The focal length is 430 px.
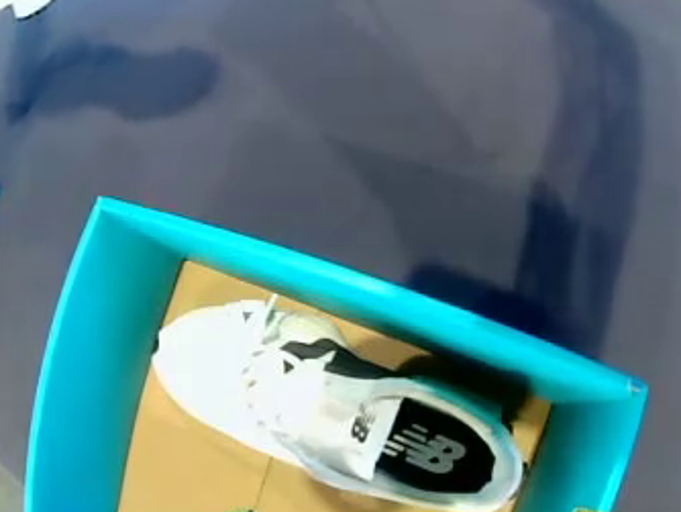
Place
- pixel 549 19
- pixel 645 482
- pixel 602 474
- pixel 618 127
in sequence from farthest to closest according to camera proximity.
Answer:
pixel 549 19 → pixel 618 127 → pixel 645 482 → pixel 602 474

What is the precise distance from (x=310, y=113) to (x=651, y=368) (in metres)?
0.41

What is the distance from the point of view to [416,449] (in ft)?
0.91

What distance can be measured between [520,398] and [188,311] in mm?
305

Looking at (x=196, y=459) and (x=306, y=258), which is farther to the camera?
(x=196, y=459)

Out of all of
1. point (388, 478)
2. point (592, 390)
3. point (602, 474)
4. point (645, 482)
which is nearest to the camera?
point (602, 474)

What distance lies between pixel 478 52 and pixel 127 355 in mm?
459

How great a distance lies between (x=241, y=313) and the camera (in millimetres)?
301

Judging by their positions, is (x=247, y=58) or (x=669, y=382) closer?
(x=669, y=382)

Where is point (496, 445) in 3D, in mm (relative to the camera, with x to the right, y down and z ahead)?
(89, 108, 219)

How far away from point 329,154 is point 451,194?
12.2cm

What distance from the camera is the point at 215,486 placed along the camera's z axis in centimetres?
33.6

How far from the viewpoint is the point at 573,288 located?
0.34m

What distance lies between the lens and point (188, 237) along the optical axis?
27.6cm

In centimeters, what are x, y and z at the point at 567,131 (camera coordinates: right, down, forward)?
(22.0, -13.8, 38.3)

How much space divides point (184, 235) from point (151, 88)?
0.32 meters

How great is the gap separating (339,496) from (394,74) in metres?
0.41

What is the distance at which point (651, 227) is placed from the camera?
1.126 ft

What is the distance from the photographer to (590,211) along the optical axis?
35.7 cm

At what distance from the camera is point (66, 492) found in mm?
269

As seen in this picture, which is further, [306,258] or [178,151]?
[178,151]

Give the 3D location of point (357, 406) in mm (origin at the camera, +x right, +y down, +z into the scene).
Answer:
(9, 88, 242)

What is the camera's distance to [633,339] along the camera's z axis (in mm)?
317
